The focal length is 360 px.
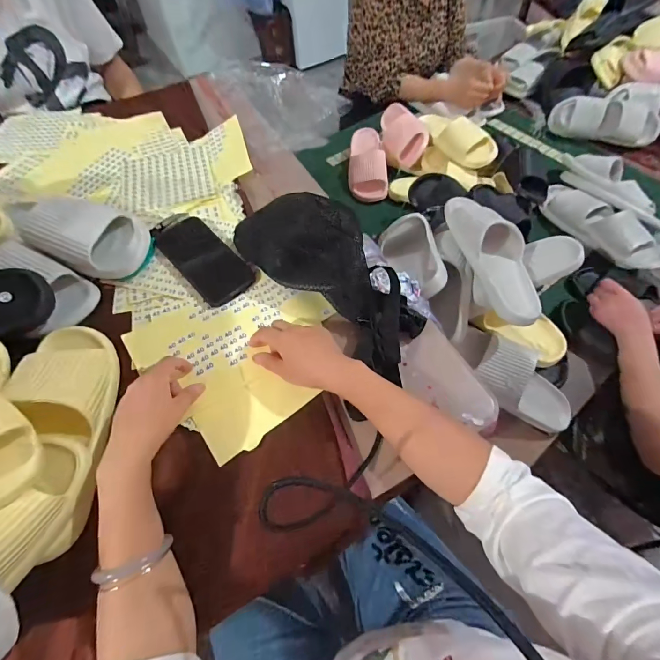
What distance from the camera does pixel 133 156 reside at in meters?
0.70

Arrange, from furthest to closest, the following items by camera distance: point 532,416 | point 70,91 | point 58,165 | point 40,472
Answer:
point 70,91
point 58,165
point 532,416
point 40,472

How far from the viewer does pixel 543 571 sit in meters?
0.27

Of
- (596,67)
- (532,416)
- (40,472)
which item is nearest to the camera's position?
(40,472)

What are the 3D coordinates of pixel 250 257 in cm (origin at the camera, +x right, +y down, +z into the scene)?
(-12.0, -11.0, 54.0)

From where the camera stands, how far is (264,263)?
0.53 metres

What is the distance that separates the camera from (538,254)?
64.4cm

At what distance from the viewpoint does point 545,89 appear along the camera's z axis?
1.17 metres

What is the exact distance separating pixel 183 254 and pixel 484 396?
1.550 ft

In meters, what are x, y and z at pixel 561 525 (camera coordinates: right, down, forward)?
(0.184, 0.156, 0.283)

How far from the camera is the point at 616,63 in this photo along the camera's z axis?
3.633 feet

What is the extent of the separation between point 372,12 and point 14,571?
5.024 feet

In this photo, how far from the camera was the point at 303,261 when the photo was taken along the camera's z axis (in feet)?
1.64

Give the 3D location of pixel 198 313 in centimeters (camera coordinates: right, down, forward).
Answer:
(-18.7, -2.4, 50.7)

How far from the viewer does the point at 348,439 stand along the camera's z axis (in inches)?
16.16

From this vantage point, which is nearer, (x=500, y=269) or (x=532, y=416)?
(x=500, y=269)

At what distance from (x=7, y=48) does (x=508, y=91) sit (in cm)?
148.0

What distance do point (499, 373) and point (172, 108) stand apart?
880 mm

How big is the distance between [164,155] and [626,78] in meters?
1.38

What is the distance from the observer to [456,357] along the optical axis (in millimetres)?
473

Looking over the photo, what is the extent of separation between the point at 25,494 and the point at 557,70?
65.26 inches

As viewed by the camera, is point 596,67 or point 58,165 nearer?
point 58,165

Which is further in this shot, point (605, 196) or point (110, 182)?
point (605, 196)
